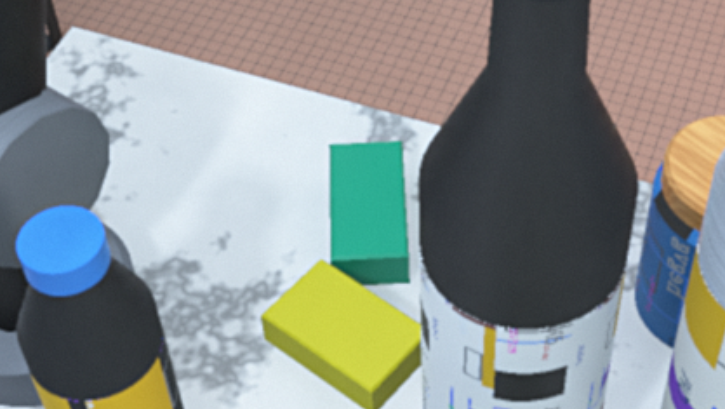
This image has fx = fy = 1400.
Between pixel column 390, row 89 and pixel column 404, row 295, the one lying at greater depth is pixel column 390, row 89.
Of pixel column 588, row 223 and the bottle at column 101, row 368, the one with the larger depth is the bottle at column 101, row 368.
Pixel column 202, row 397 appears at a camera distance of 64.8 centimetres.
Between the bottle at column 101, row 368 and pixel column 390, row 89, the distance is 126.6 centimetres.
